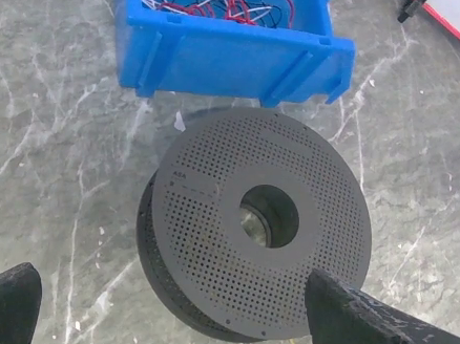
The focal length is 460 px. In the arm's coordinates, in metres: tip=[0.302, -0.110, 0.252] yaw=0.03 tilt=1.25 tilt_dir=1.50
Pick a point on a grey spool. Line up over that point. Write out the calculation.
Grey spool: pixel (251, 167)
Where the gripper would land: (90, 336)
Gap right in the picture ≈ 0.114 m
Gap up in the picture ≈ 0.139 m
Picture right, in the arm's axes = (cos(yaw), sin(yaw)) = (cos(0.03), sin(0.03)) = (1.000, 0.030)
Picture up, in the arm's axes = (-sin(yaw), cos(yaw)) = (-0.030, 1.000)
Move = gap right * picture right + gap up * picture up = 0.114 * (1.000, 0.030) + 0.139 * (-0.030, 1.000) = (0.110, 0.142) m
New position = tip + move = (0.302, -0.110) + (0.110, 0.142) = (0.412, 0.032) m
Length of the move = sqrt(0.110^2 + 0.142^2) = 0.180 m
Lined up already (within 0.02 m)? 0.180 >= 0.02, so no
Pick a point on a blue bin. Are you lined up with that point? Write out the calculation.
Blue bin: pixel (199, 55)
Where the gripper would land: (90, 336)
Gap right in the picture ≈ 0.064 m
Gap up in the picture ≈ 0.236 m
Picture right, in the arm's axes = (cos(yaw), sin(yaw)) = (cos(0.03), sin(0.03)) = (1.000, 0.030)
Picture up, in the arm's axes = (-sin(yaw), cos(yaw)) = (-0.030, 1.000)
Move = gap right * picture right + gap up * picture up = 0.064 * (1.000, 0.030) + 0.236 * (-0.030, 1.000) = (0.057, 0.238) m
New position = tip + move = (0.302, -0.110) + (0.057, 0.238) = (0.359, 0.128) m
Length of the move = sqrt(0.057^2 + 0.238^2) = 0.245 m
Lined up (within 0.02 m)? 0.245 >= 0.02, so no
